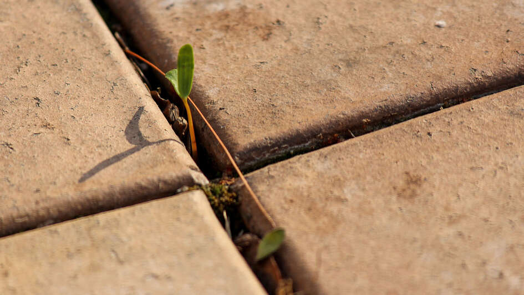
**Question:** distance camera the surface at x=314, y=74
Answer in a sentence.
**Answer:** Its depth is about 9 in.

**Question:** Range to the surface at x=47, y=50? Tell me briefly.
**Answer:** Close to 10 in.

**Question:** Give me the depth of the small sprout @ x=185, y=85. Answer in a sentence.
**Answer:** I'd estimate 8 in.

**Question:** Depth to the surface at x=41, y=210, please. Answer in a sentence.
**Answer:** It's about 8 in away.

